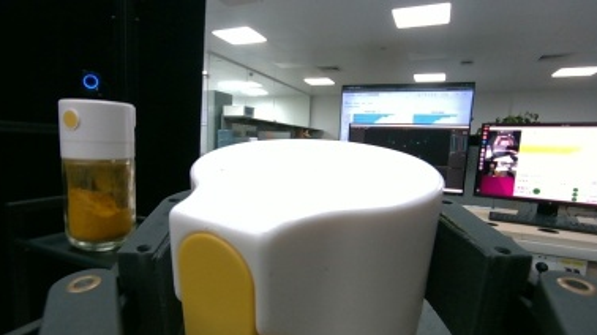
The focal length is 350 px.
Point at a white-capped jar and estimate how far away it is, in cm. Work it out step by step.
Position in the image: (97, 122)
Endpoints: (97, 100), (97, 250)
Size in the image = 250 - 100 = 150 px
Actual size: about 11.6 cm
Distance = focal length * actual size / size in the image = 350 * 11.6 / 150 = 27.1 cm
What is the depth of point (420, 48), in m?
4.200
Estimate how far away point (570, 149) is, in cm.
135.9
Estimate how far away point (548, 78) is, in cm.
443.7
